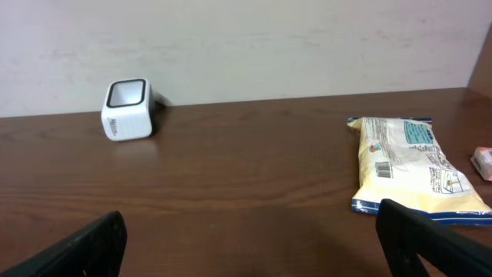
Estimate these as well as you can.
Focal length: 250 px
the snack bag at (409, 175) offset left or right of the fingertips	20cm right
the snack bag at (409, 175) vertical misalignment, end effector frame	9cm down
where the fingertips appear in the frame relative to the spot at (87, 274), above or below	above
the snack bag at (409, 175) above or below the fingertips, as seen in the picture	above
